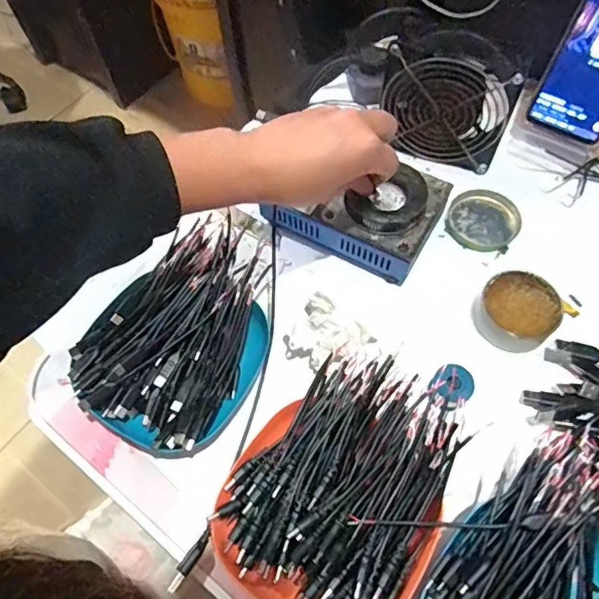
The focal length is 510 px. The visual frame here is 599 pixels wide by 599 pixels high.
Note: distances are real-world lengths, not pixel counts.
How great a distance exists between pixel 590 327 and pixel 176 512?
36.5cm

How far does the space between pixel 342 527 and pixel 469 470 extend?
11.5 centimetres

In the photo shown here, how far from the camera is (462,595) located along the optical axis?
12.10 inches

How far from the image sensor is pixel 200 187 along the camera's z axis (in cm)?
32.4

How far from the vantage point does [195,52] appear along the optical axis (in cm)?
118.1

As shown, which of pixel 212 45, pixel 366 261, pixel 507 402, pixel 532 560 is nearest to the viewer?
pixel 532 560

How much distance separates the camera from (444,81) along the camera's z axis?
0.453 m

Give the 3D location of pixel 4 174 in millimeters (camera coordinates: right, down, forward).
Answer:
(-159, -67, 276)

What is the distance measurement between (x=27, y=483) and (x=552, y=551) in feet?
2.930

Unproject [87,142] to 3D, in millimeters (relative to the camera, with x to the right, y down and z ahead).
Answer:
(-123, -92, 298)

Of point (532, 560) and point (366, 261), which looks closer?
point (532, 560)

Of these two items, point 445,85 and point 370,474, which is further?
point 445,85

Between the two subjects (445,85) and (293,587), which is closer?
(293,587)

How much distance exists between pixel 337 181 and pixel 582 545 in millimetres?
283

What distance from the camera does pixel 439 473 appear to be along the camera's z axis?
34.5 centimetres

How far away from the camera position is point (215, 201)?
1.100ft

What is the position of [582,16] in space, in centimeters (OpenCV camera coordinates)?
(25.4, -25.5, 45.9)

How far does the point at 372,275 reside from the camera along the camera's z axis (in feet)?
1.528

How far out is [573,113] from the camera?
19.40 inches

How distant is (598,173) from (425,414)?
325 millimetres

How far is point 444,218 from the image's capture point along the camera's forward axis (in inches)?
19.19

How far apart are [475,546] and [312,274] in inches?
9.95

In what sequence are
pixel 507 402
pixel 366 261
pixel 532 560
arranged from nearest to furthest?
1. pixel 532 560
2. pixel 507 402
3. pixel 366 261
